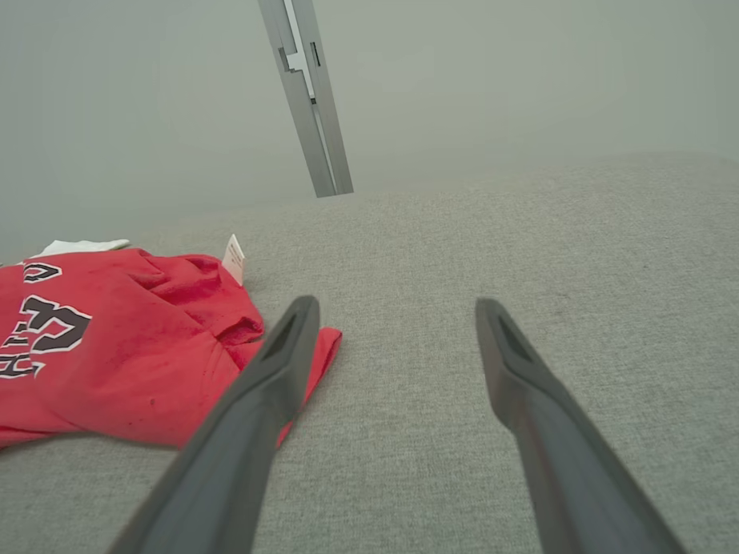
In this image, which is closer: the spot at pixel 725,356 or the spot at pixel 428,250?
spot at pixel 725,356
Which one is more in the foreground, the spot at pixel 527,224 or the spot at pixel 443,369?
spot at pixel 443,369
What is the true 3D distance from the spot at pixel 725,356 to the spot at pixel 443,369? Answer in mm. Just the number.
145
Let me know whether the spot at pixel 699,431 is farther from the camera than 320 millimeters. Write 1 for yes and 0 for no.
0
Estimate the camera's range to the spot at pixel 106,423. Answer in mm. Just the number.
209
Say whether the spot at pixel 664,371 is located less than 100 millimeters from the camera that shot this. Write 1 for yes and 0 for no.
0
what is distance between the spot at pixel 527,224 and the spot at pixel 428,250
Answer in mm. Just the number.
87
